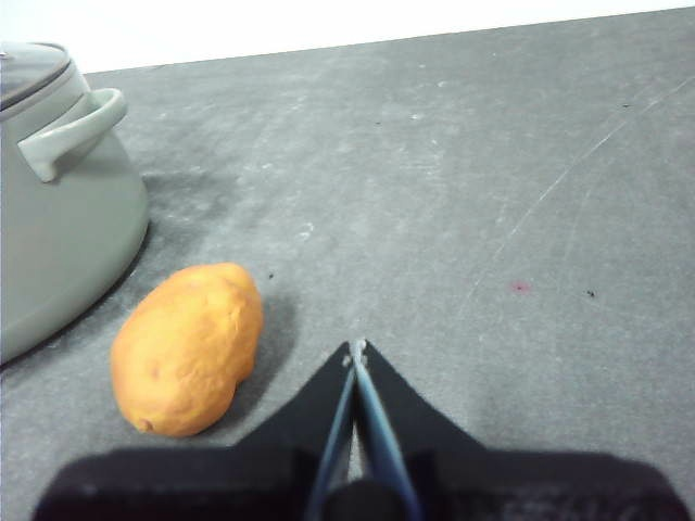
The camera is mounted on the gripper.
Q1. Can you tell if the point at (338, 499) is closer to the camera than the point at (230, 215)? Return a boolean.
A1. true

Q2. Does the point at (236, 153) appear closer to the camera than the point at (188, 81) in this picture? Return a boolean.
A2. true

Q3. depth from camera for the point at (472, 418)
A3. approximately 22.4 centimeters

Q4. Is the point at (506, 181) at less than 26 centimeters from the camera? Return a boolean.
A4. false

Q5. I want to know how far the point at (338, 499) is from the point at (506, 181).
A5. approximately 33.3 centimeters

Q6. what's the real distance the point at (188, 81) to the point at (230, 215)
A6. approximately 40.9 centimeters

